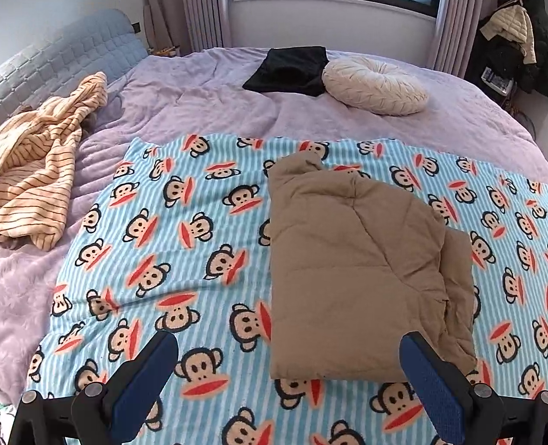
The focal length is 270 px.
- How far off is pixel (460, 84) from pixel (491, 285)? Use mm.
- 1241 millimeters
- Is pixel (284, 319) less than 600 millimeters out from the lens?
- yes
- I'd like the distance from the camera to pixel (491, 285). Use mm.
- 369 millimeters
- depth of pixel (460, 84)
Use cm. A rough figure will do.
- 103 centimeters
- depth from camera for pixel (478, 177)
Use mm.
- 552 millimeters
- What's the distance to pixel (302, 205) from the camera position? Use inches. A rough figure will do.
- 15 inches
